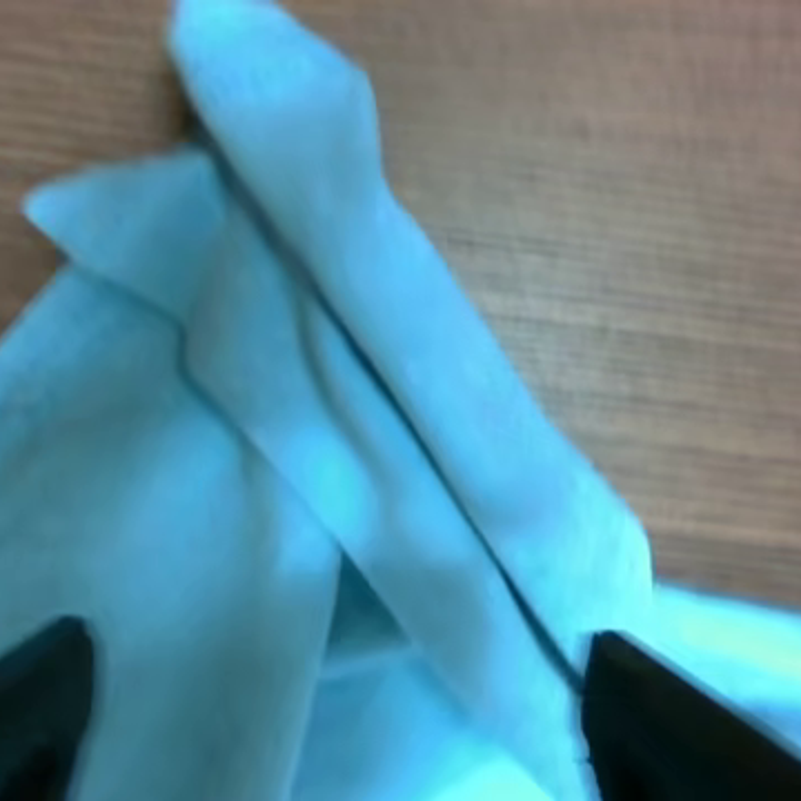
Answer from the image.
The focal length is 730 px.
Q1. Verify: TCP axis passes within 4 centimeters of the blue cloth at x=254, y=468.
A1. yes

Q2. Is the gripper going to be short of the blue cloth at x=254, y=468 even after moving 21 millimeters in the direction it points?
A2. yes

